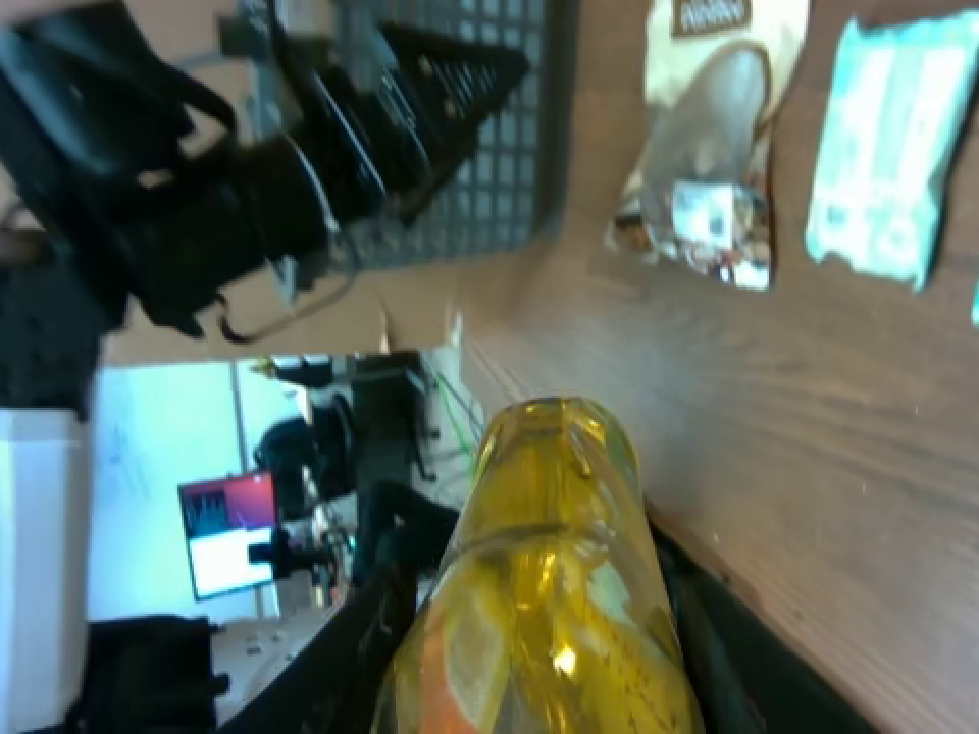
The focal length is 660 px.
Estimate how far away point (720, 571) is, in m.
0.52
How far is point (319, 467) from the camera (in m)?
3.51
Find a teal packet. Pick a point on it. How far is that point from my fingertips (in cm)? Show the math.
Where the fingertips would meet: at (564, 606), depth: about 9.5 cm
Teal packet: at (908, 64), depth: about 32.2 cm
Ahead = object depth - fingertip depth = 32.2 - 9.5 = 22.7 cm
Right of the fingertips: about 16.9 cm
Down from the fingertips: about -18.2 cm
Straight-line distance = sqrt(ahead^2 + right^2 + down^2) = sqrt(22.7^2 + 16.9^2 + (-18.2)^2) = 33.6 cm
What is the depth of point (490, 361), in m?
0.91
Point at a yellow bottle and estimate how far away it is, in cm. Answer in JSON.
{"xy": [541, 649], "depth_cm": 8.3}
